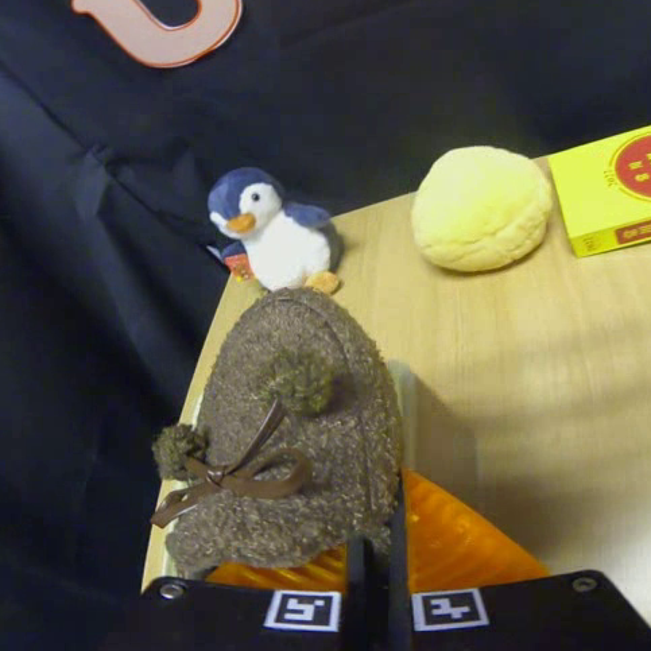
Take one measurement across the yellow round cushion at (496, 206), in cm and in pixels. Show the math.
Real size ≈ 16.3 cm
Edges: (411, 218), (556, 199)
Apparent size = √((556 − 411)² + (218 − 199)²) = 146 px
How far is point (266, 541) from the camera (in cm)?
9.4
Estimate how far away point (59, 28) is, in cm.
51.6
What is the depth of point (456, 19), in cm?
48.5
